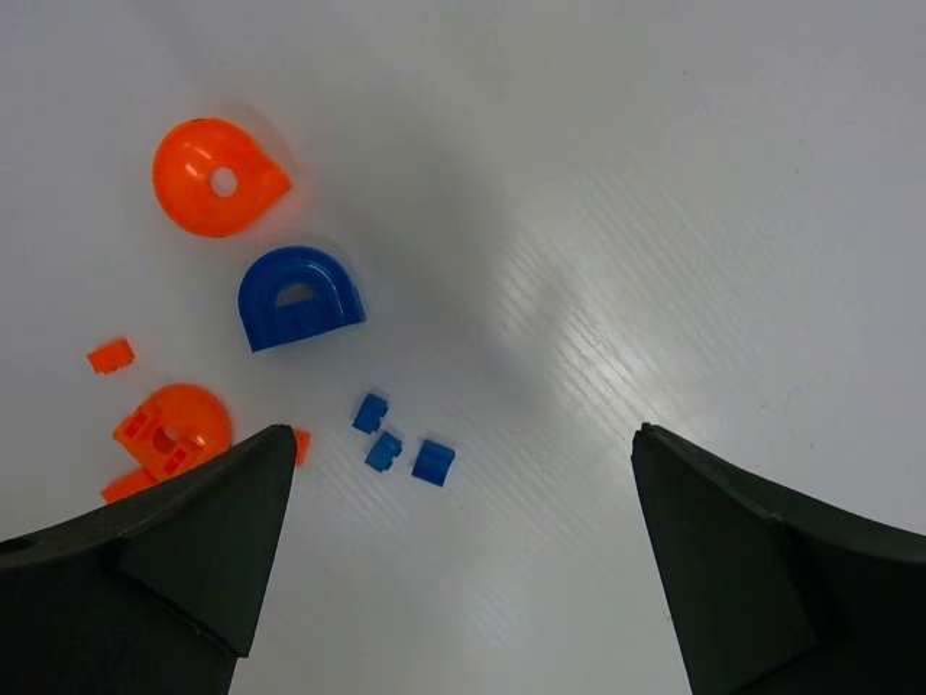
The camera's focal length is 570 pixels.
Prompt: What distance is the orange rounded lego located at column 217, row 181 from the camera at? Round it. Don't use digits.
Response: Twenty-four centimetres

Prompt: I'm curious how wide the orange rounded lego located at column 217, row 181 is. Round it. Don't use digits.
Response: Five centimetres

